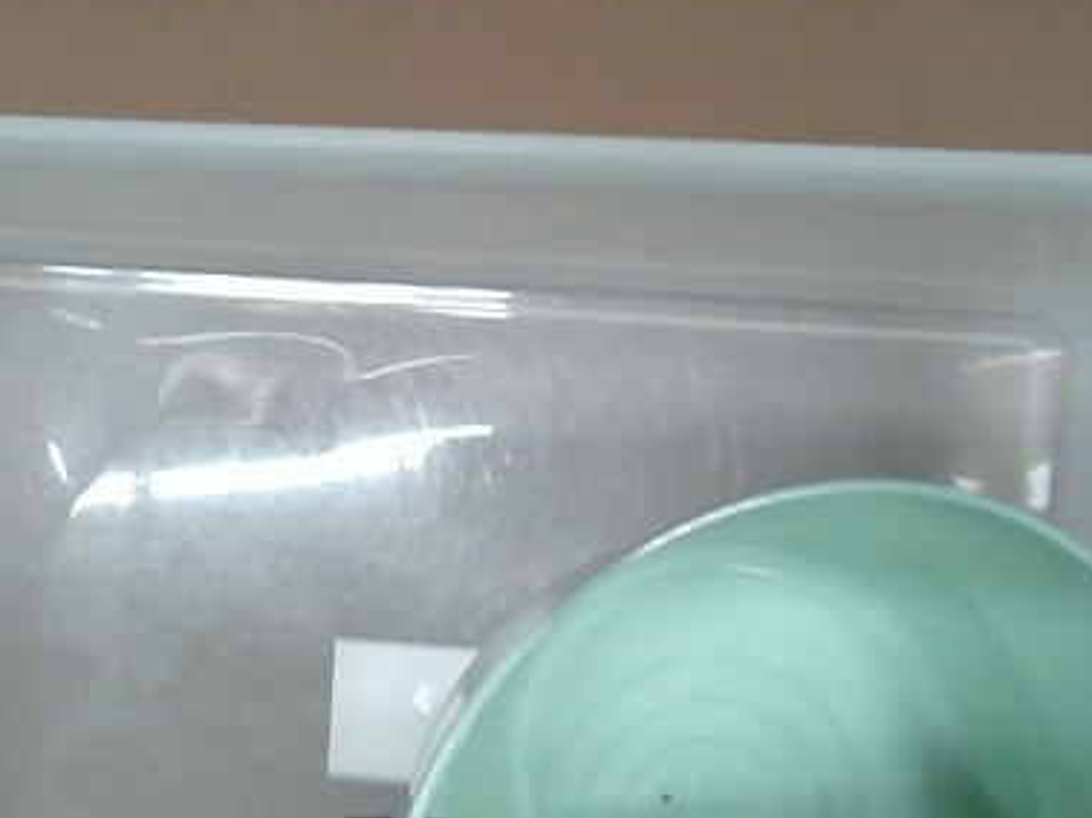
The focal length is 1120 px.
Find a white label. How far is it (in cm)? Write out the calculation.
Pixel: (379, 706)
Edges: (394, 786), (405, 644)
Size in pixels = √((405 - 394)² + (786 - 644)²) = 142 px
Real size ≈ 3.7 cm
Distance = focal length × real size / size in pixels = 1120 × 3.7 / 142 = 29.2 cm
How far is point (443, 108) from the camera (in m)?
0.289
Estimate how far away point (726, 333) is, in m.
0.283
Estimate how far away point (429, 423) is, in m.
0.291
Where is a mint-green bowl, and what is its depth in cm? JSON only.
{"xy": [850, 813], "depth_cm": 18.6}
